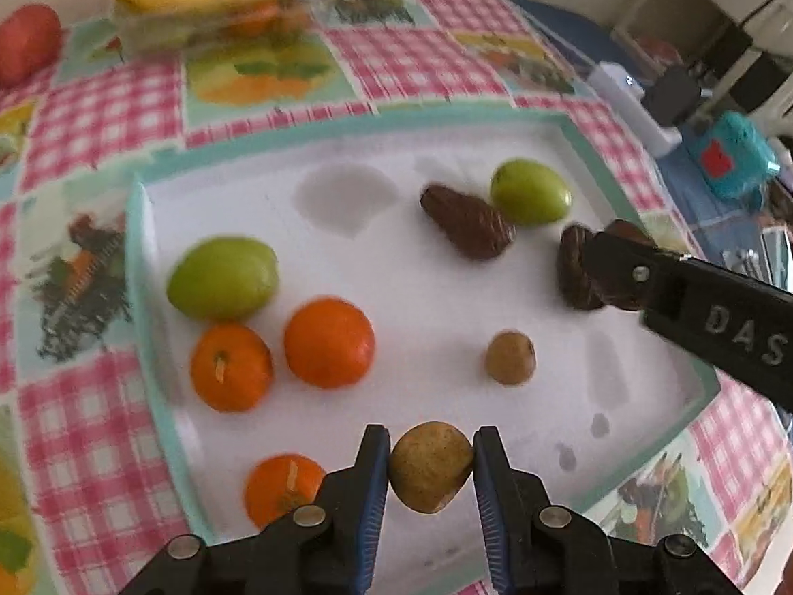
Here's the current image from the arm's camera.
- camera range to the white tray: 0.230 metres
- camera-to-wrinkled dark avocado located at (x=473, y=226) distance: 0.211 metres
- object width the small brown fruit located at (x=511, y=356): 0.024 metres
